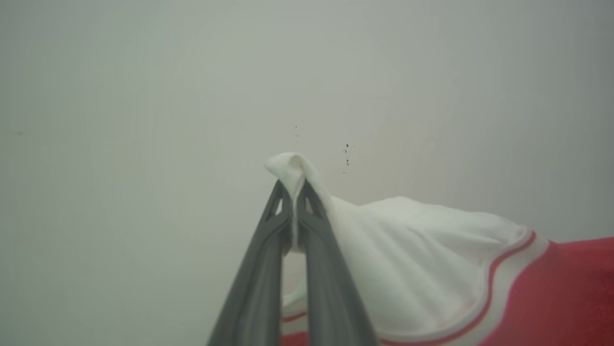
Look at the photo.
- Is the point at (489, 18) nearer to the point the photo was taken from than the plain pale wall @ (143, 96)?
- No.
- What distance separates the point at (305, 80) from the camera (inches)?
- It's 18.8 in away.
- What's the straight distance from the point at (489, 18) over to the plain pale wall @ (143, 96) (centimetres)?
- Around 76.5 cm.
